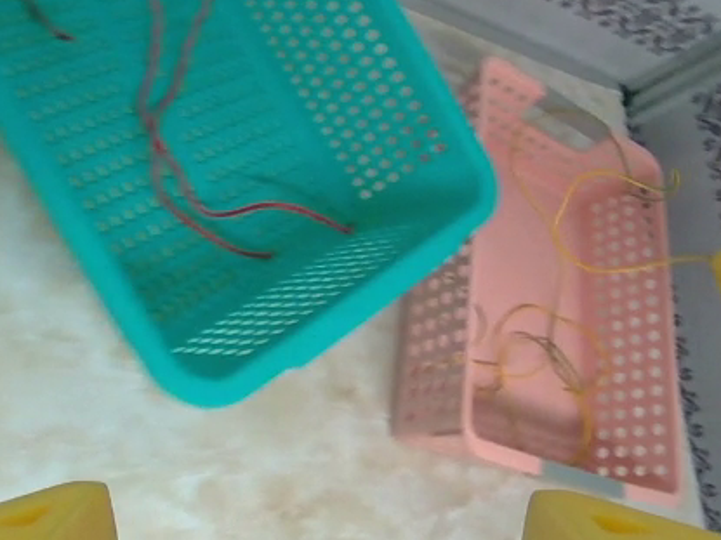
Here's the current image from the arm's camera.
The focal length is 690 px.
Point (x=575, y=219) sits 65 cm from the camera.
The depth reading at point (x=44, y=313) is 36 cm.
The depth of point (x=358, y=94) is 46 cm.
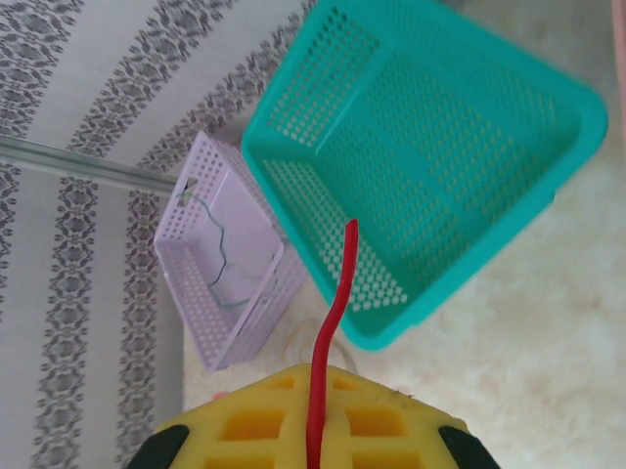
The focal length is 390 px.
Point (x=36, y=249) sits 71 cm from the camera.
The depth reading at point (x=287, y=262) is 50 cm.
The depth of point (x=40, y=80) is 56 cm.
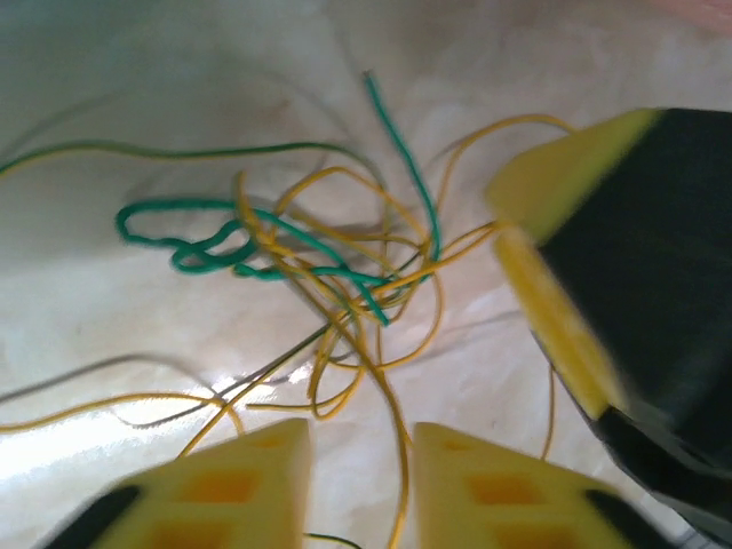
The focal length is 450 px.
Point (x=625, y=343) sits 7 cm from the camera.
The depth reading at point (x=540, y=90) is 18 cm.
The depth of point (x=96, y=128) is 11 cm.
